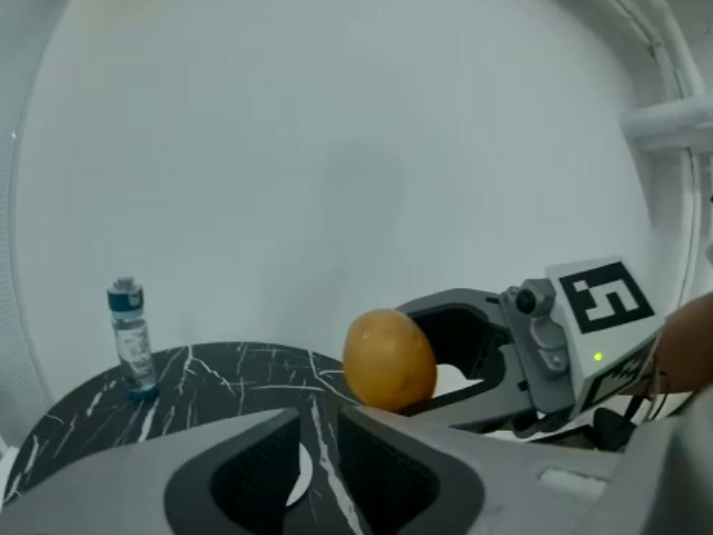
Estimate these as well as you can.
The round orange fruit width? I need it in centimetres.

About 6.0 centimetres across.

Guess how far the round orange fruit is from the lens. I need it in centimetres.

Maybe 13.8 centimetres.

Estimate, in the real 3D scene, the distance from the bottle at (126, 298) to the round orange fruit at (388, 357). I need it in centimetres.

Close to 45.6 centimetres.

